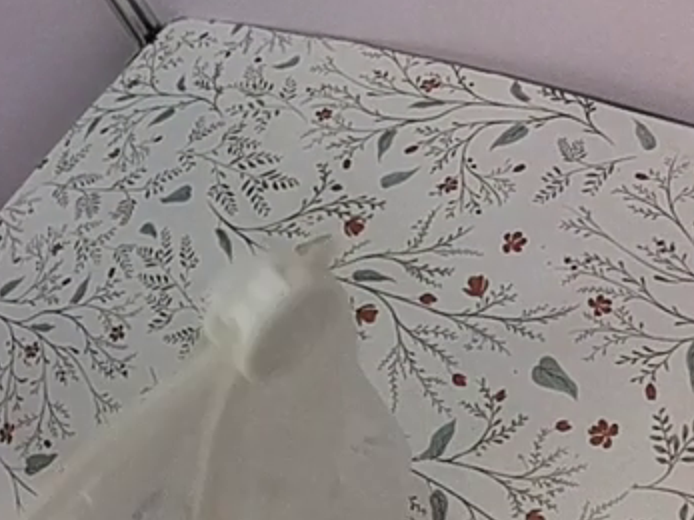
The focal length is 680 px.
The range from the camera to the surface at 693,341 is 363 millimetres.
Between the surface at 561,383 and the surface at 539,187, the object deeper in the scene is the surface at 539,187.
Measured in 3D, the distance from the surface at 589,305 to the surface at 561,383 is 53 millimetres.
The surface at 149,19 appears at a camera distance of 777 millimetres.
